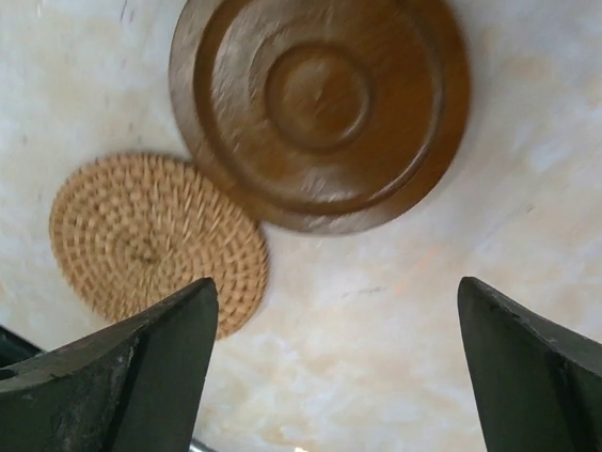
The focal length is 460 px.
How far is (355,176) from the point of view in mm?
182

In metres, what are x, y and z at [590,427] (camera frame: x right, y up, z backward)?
(0.044, -0.031, -0.066)

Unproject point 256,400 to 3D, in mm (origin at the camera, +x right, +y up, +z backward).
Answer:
(-23, -95, -256)

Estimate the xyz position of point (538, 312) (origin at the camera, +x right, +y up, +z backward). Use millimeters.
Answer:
(111, -40, -204)

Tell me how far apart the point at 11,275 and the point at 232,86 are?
153 millimetres

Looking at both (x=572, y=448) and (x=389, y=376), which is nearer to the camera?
(x=572, y=448)

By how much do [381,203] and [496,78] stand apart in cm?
6.4

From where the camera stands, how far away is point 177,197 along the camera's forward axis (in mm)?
201

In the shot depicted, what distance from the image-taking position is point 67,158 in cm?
20.7

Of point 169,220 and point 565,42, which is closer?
point 565,42

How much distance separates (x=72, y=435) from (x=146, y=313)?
0.04 meters

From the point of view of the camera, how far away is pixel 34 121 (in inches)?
7.95

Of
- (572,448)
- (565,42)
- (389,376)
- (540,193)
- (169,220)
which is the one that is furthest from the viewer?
(389,376)

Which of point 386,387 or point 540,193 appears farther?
point 386,387

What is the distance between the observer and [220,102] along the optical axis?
7.16 inches

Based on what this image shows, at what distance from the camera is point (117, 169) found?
7.93 inches

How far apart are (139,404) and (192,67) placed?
0.419 feet

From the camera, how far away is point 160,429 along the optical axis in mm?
106

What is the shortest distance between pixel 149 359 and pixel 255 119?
0.11 m

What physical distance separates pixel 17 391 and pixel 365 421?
21.5 cm

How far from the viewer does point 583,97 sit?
0.16 metres

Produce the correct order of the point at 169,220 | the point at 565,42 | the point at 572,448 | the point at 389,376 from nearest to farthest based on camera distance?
the point at 572,448 < the point at 565,42 < the point at 169,220 < the point at 389,376

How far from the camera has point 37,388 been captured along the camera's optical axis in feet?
0.23
